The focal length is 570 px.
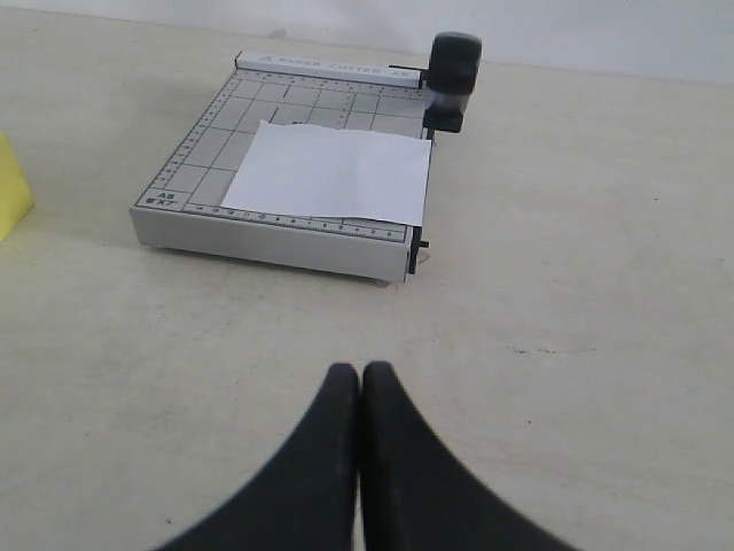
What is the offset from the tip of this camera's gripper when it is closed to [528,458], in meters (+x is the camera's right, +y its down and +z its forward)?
(0.083, 0.072, 0.162)

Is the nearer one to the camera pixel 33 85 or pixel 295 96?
pixel 295 96

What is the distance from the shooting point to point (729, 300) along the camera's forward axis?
36.7 centimetres

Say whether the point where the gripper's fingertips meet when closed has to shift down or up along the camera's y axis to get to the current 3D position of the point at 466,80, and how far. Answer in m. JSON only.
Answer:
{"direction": "up", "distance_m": 0.112}

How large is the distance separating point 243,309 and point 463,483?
0.939 feet

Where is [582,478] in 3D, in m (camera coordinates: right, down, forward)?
(0.107, 0.113, 0.276)

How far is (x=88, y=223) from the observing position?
402mm

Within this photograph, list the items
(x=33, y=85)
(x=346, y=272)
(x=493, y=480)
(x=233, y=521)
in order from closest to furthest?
(x=233, y=521)
(x=493, y=480)
(x=346, y=272)
(x=33, y=85)

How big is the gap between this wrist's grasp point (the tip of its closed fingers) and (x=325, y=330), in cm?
21.9

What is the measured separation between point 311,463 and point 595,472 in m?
0.247

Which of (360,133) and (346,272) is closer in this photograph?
(346,272)

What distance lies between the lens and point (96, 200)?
0.421 metres

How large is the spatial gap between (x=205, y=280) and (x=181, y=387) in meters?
0.079

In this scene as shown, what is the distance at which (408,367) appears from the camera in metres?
0.320

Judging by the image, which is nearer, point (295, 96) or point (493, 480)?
point (493, 480)

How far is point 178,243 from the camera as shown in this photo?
1.217 ft

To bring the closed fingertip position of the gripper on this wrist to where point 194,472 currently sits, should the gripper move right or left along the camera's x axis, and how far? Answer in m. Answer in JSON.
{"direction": "left", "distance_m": 0.080}

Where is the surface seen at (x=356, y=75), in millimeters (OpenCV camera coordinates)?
(-4, -146, 492)

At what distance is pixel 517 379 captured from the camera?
31.7 cm

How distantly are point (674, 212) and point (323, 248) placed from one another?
0.899 feet

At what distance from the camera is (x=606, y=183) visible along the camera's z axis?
458mm

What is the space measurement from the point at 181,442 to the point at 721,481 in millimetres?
265

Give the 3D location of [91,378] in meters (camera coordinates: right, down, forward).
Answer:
(-0.146, 0.072, 0.309)

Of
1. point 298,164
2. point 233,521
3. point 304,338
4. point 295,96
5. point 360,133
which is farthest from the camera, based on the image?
point 295,96

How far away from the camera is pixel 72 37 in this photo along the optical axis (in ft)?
2.069

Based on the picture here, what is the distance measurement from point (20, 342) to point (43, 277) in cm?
5.2

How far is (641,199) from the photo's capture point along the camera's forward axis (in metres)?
0.444
